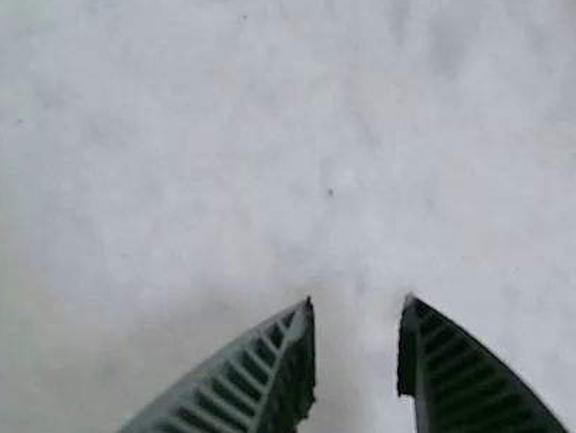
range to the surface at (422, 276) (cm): 15.0
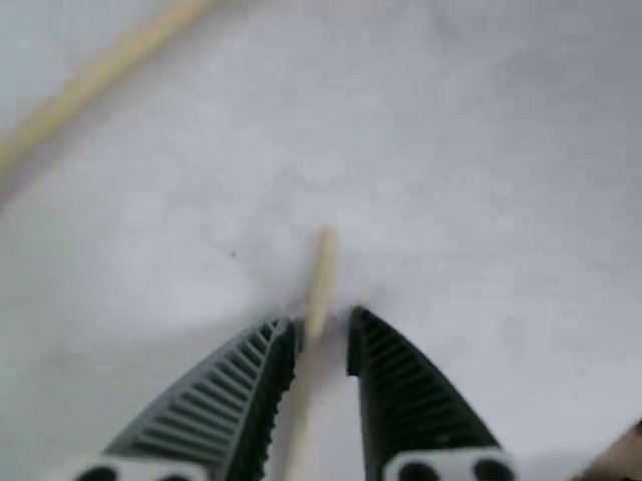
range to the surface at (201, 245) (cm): 11.1
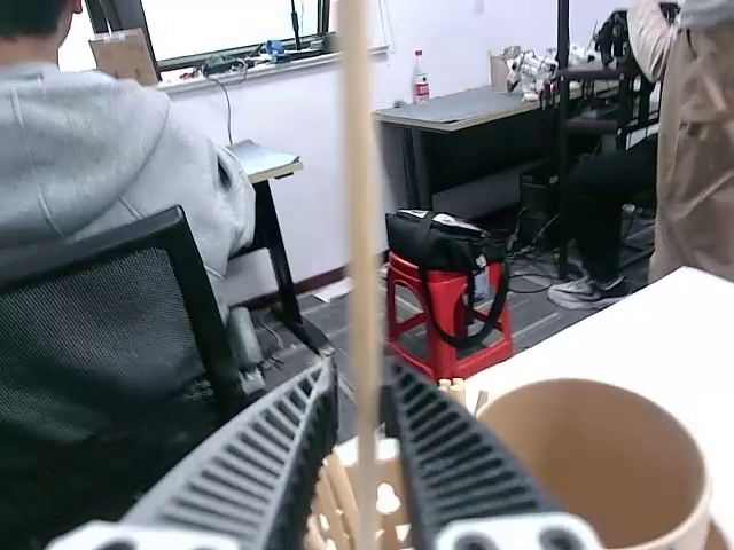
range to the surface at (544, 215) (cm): 237.5
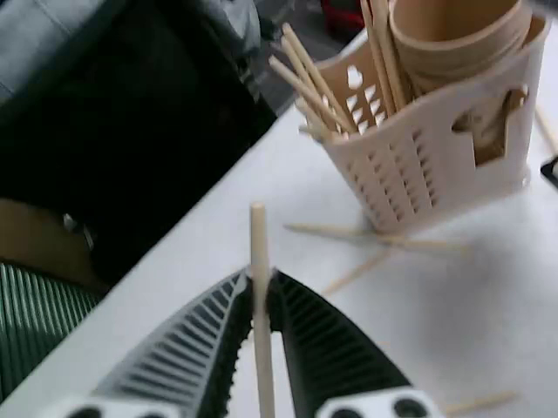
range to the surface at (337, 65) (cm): 29.1
